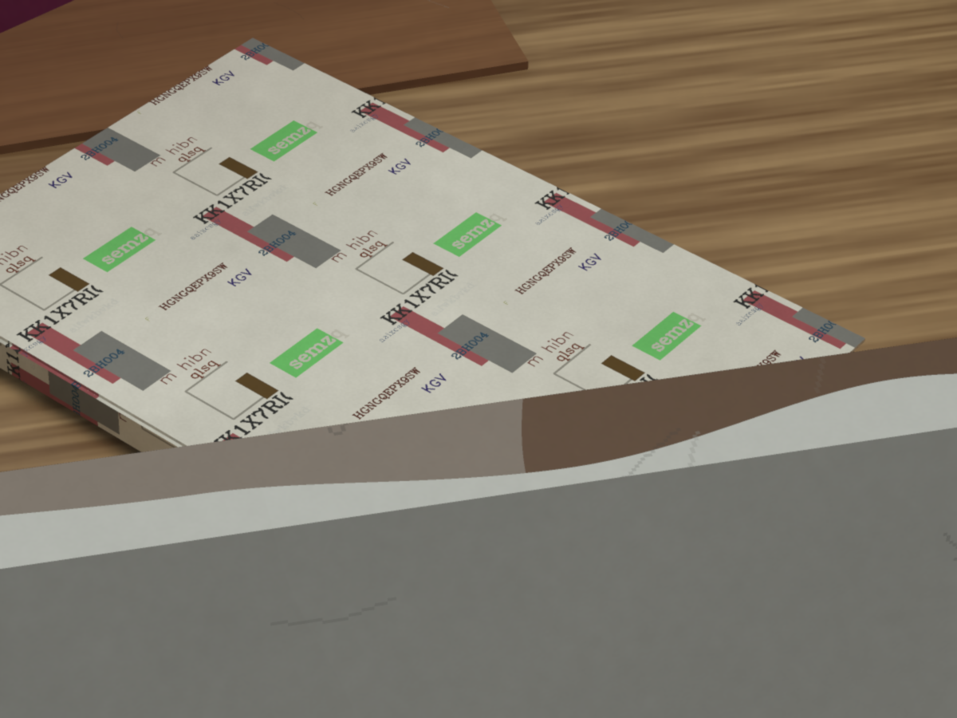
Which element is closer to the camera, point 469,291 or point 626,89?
point 469,291

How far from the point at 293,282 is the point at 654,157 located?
0.129 metres

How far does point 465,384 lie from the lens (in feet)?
2.357

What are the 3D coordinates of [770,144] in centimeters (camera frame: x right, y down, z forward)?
(8.6, -6.3, 82.7)

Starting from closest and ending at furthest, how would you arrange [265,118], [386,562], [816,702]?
[386,562]
[816,702]
[265,118]

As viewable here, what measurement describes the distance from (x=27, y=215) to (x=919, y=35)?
0.943 ft

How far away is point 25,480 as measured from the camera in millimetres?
407

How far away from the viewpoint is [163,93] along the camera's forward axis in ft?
2.669

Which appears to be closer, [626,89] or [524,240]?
[524,240]

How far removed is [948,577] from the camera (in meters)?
0.444

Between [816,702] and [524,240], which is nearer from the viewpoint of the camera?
[816,702]

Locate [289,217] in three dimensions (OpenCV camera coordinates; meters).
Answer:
(-0.052, -0.039, 0.770)

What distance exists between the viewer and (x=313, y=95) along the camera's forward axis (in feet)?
2.675

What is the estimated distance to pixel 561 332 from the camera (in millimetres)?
736

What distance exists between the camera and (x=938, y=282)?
2.556 feet

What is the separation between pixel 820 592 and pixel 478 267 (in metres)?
0.327

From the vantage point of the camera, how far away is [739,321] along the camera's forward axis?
2.434 ft

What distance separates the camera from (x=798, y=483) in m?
0.422

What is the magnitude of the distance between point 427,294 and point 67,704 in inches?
13.51

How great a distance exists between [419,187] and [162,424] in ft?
0.393

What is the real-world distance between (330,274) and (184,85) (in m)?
0.098

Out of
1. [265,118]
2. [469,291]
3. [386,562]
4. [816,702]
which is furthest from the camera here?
[265,118]

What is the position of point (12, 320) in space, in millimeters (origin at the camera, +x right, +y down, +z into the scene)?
(-121, -10, 732)
